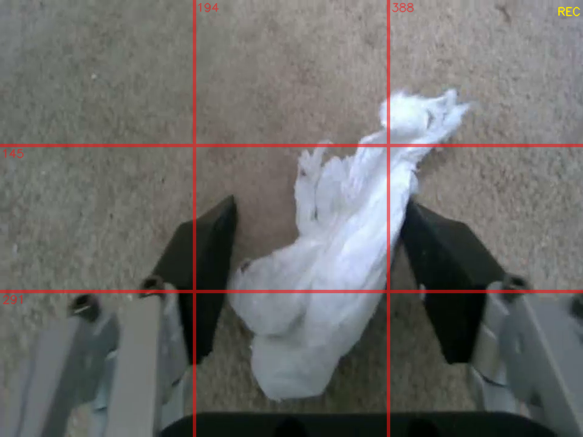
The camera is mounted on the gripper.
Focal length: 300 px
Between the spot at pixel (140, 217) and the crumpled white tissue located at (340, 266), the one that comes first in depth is the crumpled white tissue located at (340, 266).
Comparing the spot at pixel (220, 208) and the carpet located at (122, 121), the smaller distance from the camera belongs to the spot at pixel (220, 208).
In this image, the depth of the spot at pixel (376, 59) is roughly fifteen centimetres.
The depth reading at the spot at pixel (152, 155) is fourteen centimetres.
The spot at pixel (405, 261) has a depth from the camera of twelve centimetres.
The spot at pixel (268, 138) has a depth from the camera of fourteen centimetres.
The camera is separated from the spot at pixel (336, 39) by sixteen centimetres.
